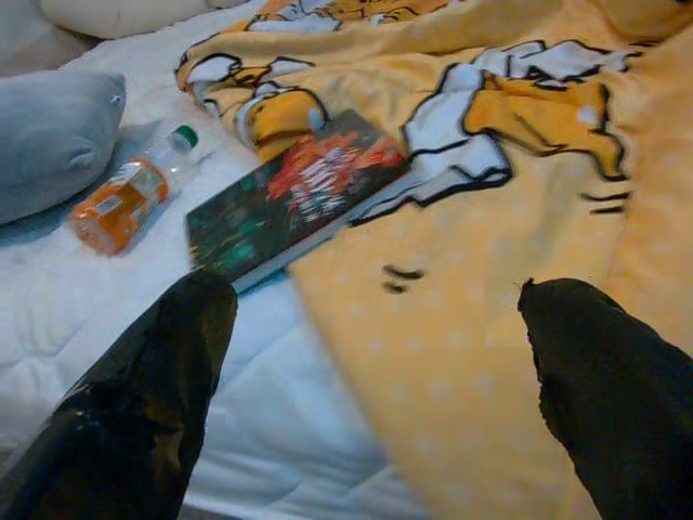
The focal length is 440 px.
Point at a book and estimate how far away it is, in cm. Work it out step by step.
Pixel: (292, 203)
Endpoints: (197, 267), (390, 137)
Size in the image = sqrt((390 - 197)^2 + (267 - 137)^2) = 233 px
Real size: about 18.9 cm
Depth = focal length * real size / size in the image = 440 * 18.9 / 233 = 35.7 cm
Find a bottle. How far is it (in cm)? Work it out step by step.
Pixel: (112, 216)
Endpoints: (120, 166), (155, 206)
Size in the image = sqrt((155 - 120)^2 + (206 - 166)^2) = 53 px
Real size: about 5.1 cm
Depth = focal length * real size / size in the image = 440 * 5.1 / 53 = 42.3 cm
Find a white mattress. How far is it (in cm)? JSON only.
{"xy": [292, 452], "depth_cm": 29.8}
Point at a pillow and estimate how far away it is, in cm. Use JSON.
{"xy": [61, 116], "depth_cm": 46.8}
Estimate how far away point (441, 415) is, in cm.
23.2
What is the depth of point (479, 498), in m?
0.223
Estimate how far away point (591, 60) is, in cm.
37.6
